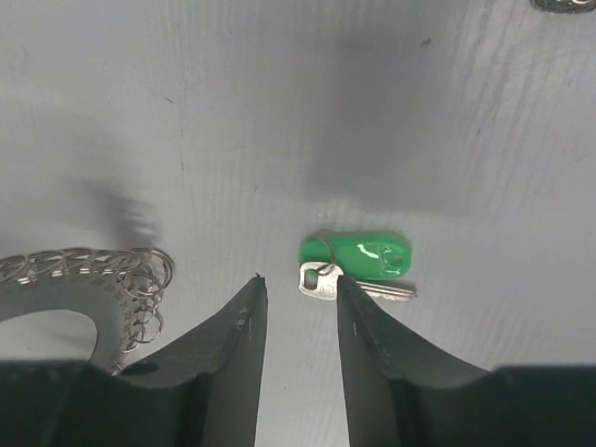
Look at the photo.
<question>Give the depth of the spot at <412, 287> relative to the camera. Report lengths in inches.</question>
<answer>Approx. 7.5in.</answer>
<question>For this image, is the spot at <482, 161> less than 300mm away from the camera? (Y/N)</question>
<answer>Y.</answer>
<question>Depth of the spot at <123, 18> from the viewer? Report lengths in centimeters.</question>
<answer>Approx. 16.1cm.</answer>
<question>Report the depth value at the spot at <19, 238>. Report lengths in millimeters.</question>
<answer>Approx. 234mm.</answer>
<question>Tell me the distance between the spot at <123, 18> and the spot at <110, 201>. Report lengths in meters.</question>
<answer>Approx. 0.084m.</answer>
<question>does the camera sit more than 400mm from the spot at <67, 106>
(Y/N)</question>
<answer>N.</answer>
